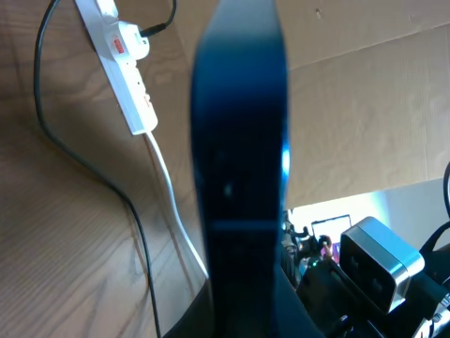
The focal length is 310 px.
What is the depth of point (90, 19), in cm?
39.2
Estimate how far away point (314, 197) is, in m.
0.966
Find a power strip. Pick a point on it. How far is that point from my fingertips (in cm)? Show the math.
Where the fingertips would meet: at (249, 277), depth: about 9.5 cm
Power strip: at (98, 13), depth: about 38.8 cm
Forward = object depth - fingertip depth = 38.8 - 9.5 = 29.3 cm
Right of the fingertips: about -19.8 cm
Down from the fingertips: about -23.4 cm
Straight-line distance = sqrt(forward^2 + right^2 + down^2) = sqrt(29.3^2 + (-19.8)^2 + (-23.4)^2) = 42.4 cm
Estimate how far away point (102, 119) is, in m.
0.394
